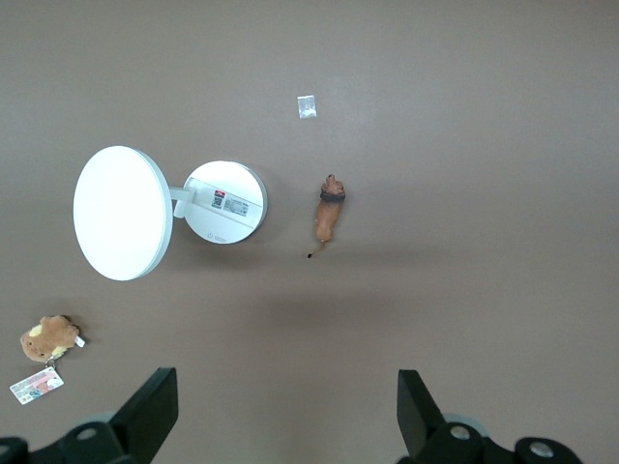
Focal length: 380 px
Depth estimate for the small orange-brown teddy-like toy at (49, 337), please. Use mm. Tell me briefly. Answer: Maybe 571mm.
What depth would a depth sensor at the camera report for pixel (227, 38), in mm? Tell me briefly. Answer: It's roughly 516mm from the lens.
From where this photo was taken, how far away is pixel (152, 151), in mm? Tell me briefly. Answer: Maybe 547mm.
